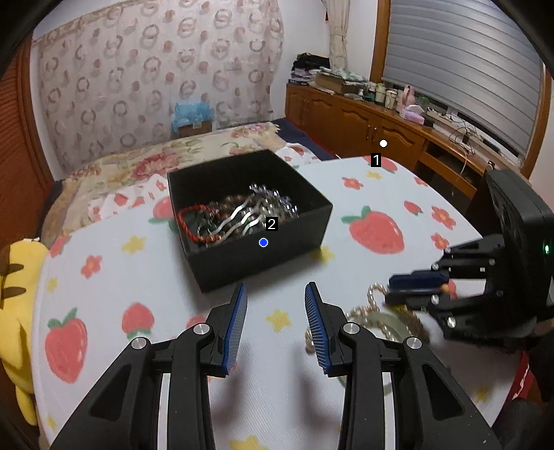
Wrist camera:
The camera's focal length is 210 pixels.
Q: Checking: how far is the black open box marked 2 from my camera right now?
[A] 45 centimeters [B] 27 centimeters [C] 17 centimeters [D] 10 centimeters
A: C
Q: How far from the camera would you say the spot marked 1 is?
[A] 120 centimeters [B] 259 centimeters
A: A
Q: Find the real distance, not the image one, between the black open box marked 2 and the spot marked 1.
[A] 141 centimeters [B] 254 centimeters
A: A
